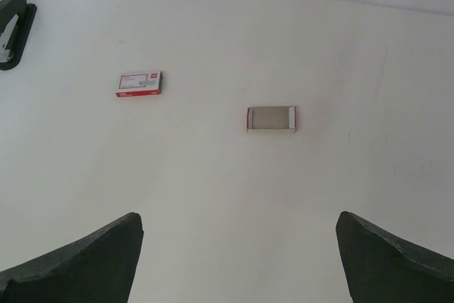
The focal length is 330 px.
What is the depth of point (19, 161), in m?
0.47
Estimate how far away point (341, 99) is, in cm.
46.5
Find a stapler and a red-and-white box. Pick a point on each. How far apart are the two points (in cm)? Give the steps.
Stapler: at (1, 28), depth ~ 52.7 cm
Red-and-white box: at (140, 83), depth ~ 49.6 cm
Difference in the image plane ~ 25.7 cm
Depth difference = 52.7 - 49.6 = 3.1 cm
Distance = sqrt(difference in the image plane**2 + depth difference**2) = sqrt(25.7**2 + 3.1**2) = 25.9 cm
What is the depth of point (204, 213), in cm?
41.5
